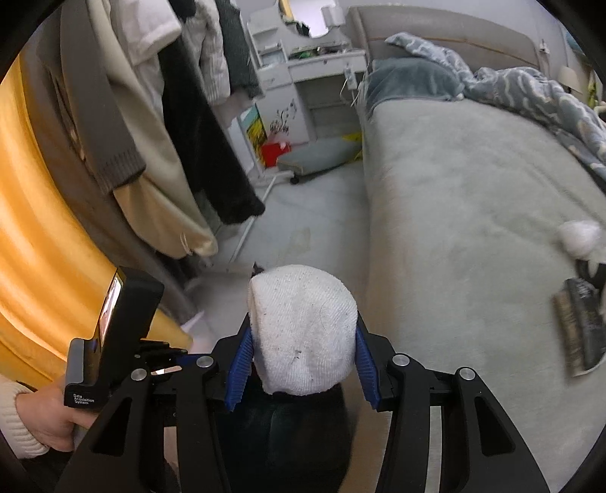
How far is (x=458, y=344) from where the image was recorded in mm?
122

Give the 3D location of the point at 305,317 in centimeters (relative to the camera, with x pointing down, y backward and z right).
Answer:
(2.8, -10.2, 0.1)

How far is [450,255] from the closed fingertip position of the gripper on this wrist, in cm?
14.1

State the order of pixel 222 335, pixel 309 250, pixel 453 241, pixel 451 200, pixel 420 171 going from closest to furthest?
pixel 453 241 → pixel 451 200 → pixel 420 171 → pixel 222 335 → pixel 309 250

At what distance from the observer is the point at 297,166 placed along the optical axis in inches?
46.12

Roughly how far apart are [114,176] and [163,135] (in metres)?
0.147

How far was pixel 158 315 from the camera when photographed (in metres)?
0.576

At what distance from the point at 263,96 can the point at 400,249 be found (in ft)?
3.155

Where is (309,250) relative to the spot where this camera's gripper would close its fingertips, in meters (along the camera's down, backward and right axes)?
(-0.057, -0.729, 0.023)

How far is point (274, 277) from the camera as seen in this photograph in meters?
0.116

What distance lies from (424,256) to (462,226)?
2.13 inches

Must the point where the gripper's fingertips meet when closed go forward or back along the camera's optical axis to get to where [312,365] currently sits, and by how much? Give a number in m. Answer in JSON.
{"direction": "back", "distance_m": 0.034}

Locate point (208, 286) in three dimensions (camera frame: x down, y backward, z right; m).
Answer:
(0.121, -0.850, -0.364)

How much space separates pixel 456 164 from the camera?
0.867ft

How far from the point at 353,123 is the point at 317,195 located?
0.865 metres

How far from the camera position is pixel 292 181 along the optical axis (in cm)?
123.2

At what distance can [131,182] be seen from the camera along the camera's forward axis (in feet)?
1.003

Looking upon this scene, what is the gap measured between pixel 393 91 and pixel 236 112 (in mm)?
683

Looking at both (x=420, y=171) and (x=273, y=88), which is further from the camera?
(x=273, y=88)

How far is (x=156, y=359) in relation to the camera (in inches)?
7.09

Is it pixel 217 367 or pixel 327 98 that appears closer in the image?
pixel 217 367

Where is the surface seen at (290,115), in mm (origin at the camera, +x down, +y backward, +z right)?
(-945, -1372, -80)

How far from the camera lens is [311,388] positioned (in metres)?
0.095

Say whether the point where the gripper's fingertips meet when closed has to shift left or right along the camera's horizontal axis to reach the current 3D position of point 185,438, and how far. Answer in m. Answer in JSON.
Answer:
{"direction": "left", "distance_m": 0.031}

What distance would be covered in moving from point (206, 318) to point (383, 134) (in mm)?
780

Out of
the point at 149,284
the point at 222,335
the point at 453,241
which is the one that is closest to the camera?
the point at 149,284
